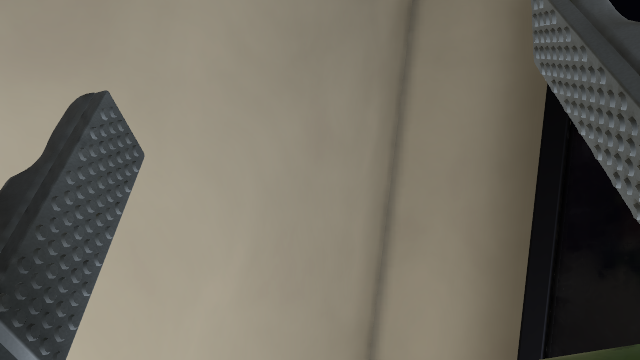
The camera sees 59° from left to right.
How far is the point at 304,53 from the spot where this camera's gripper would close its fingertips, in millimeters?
989

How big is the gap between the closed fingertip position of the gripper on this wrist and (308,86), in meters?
1.001

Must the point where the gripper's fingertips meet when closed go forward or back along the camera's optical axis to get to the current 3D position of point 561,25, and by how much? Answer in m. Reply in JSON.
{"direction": "back", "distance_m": 0.030}

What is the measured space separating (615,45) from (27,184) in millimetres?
114

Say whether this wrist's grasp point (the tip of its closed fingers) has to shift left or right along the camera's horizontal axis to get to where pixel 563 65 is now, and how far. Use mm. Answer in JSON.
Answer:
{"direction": "right", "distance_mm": 51}

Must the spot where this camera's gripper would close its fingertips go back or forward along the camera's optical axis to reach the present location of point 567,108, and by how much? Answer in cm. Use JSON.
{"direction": "back", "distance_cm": 2.4}

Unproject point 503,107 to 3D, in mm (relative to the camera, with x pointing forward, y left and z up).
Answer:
(1418, -455, 180)

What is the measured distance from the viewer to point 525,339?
115.5 cm

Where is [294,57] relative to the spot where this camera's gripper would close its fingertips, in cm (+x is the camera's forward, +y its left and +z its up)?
(93.5, 4.8, 20.5)

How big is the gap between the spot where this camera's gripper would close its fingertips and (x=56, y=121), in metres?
0.597

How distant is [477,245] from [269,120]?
675 millimetres

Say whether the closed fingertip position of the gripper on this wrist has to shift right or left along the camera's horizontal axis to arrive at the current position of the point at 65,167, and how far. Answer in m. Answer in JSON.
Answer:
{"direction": "left", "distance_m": 0.053}

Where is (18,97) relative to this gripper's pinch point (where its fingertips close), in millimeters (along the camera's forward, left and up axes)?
(471, 324, 63)

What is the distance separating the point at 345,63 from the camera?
1.258 metres

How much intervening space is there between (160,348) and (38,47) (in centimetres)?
45.0

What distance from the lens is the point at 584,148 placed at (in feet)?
3.789

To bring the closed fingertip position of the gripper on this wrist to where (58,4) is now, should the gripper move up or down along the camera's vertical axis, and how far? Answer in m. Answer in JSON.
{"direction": "up", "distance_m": 0.172}

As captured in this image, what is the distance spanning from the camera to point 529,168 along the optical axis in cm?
137.5

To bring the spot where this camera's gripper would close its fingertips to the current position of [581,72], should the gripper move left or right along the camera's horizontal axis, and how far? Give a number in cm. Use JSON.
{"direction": "right", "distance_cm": 4.9}

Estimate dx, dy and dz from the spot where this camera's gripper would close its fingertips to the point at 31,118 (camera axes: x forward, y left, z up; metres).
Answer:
(0.486, 0.318, 0.042)
